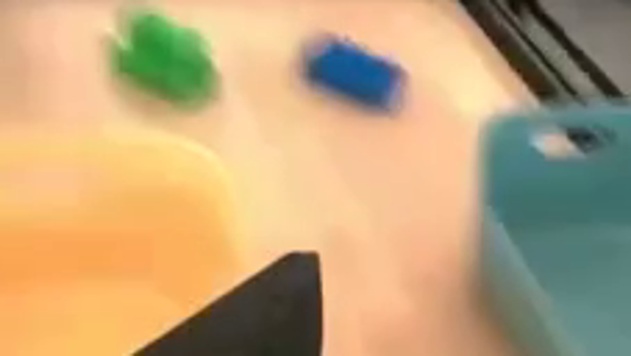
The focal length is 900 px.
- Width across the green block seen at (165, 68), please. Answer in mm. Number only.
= 62
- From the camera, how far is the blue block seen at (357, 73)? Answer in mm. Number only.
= 571
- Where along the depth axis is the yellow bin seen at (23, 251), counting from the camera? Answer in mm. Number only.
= 369
